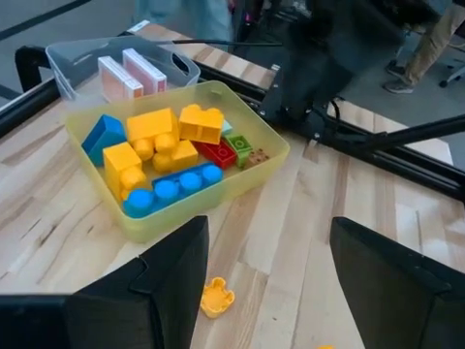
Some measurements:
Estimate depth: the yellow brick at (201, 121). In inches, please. 18.2 inches
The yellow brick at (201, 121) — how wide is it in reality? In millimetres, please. 62 millimetres
